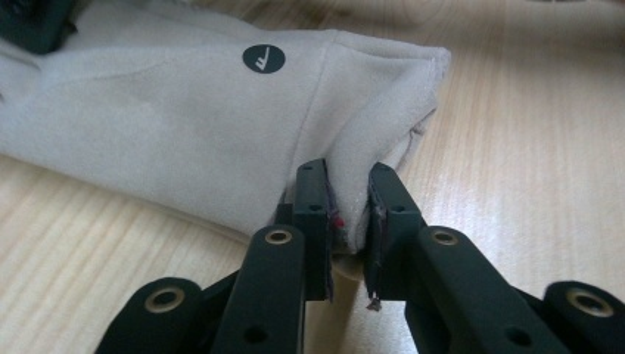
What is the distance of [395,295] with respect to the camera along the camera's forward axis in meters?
0.08

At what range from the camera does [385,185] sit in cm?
8.9

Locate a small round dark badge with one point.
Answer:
(263, 59)

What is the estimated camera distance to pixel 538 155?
0.13m

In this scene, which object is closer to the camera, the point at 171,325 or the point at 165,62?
the point at 171,325

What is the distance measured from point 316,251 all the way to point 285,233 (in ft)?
0.03

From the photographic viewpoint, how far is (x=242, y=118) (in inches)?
4.51

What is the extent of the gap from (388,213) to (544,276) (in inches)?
2.93

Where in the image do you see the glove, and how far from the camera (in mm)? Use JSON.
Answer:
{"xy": [183, 126], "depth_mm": 112}

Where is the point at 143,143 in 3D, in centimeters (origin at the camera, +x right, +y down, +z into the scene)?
(-5.7, -1.1, 10.7)

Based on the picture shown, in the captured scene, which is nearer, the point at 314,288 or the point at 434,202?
the point at 314,288

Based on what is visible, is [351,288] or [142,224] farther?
[142,224]

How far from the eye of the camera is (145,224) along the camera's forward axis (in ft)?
0.38

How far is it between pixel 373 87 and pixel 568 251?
9.3 centimetres

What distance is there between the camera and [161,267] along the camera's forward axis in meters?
0.11

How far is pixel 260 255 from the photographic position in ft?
0.21

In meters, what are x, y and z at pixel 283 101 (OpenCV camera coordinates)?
(-0.011, -0.028, 0.119)

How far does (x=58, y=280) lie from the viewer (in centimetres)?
10.5

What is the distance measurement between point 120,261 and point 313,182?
7.3 centimetres
